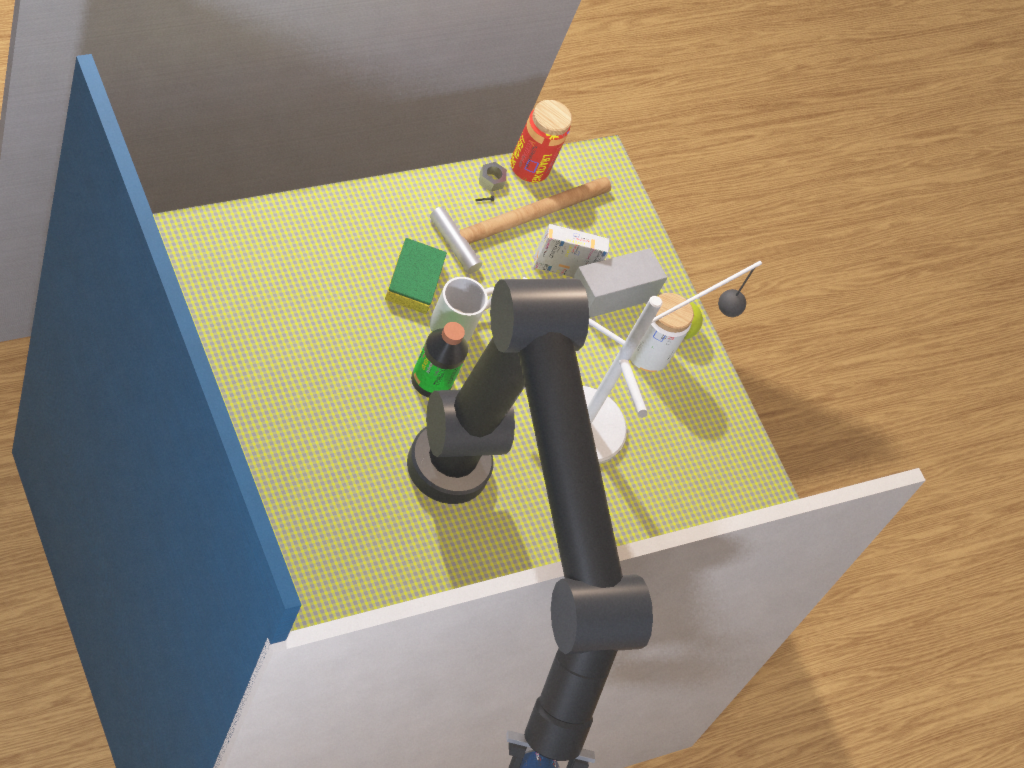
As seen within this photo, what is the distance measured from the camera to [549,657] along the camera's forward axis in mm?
2976

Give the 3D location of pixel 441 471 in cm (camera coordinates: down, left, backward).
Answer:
(12.2, 9.8, -303.1)

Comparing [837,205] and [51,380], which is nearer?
[51,380]

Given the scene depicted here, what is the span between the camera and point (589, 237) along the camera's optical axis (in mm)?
3266

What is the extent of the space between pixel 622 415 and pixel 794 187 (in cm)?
139.4

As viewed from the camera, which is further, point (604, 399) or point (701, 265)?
point (701, 265)

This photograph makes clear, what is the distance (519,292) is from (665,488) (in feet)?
2.004

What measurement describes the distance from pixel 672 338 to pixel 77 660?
1107 millimetres

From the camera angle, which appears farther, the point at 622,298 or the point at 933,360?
the point at 933,360

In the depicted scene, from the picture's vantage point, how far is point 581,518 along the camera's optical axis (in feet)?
8.641

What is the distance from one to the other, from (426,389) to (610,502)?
31.0 cm

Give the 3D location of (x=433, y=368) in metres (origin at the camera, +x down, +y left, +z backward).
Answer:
(-0.022, 0.111, -3.076)

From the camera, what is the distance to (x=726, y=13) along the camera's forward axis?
4.658 m

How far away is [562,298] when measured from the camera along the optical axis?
2.670 metres

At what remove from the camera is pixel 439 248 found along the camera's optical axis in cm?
328.2

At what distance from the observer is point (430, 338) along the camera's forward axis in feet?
10.070

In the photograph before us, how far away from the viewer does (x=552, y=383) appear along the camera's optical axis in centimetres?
265.7
